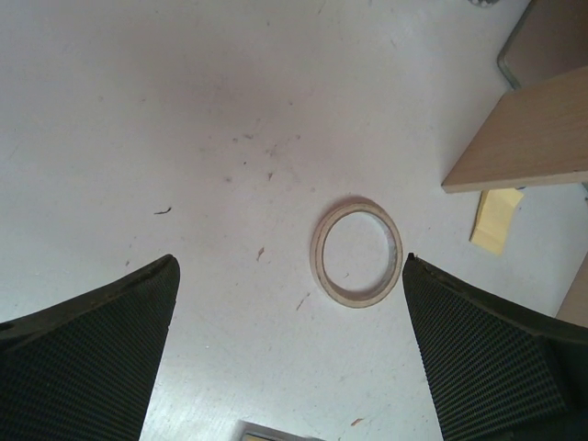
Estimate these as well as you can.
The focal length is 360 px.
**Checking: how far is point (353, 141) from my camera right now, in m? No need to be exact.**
Point (353, 141) lies at roughly 0.32 m from the camera.

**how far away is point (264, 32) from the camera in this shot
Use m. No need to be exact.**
The distance from the camera to point (264, 32) is 0.29 m.

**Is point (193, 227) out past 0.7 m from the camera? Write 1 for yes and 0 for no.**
0

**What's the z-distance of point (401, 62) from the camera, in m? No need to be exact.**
The photo places point (401, 62) at a depth of 0.35 m.

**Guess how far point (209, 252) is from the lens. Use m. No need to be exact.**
Relative to the camera, point (209, 252) sits at a depth of 0.27 m.

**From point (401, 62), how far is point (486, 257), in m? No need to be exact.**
The 3D distance between point (401, 62) and point (486, 257) comes to 0.23 m.

